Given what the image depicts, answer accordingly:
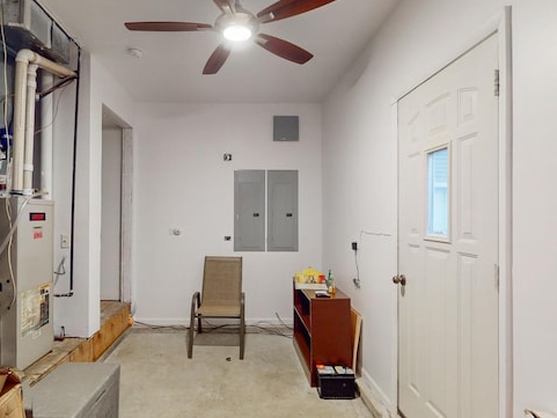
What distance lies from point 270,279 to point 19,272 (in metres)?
2.67

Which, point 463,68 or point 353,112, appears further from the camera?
point 353,112

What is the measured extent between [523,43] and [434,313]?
1.27m

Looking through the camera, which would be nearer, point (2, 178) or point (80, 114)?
point (2, 178)

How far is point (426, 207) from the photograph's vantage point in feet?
6.13

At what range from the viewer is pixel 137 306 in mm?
3953

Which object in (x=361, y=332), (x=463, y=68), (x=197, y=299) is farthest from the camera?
(x=197, y=299)

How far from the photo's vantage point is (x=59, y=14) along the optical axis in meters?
2.24

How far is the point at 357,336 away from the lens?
2.75 metres

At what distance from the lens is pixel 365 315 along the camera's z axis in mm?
2671

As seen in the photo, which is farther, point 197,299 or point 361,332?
point 197,299

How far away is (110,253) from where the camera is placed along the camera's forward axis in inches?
154

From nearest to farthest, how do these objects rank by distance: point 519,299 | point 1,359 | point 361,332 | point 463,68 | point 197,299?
point 519,299 → point 463,68 → point 1,359 → point 361,332 → point 197,299

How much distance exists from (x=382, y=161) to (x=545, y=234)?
1368 millimetres

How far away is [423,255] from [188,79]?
2.84m

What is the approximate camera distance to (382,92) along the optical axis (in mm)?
2437

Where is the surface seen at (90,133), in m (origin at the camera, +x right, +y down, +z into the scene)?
(-1.66, -0.66, 2.77)

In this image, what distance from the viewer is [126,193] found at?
3.92 metres

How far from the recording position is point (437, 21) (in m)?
1.77

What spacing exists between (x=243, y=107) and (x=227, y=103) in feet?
0.69

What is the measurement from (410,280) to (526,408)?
87cm

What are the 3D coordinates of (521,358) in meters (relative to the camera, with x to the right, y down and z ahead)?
(0.88, 0.55, 1.21)

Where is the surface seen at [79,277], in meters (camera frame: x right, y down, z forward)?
(-1.74, 0.60, 2.69)
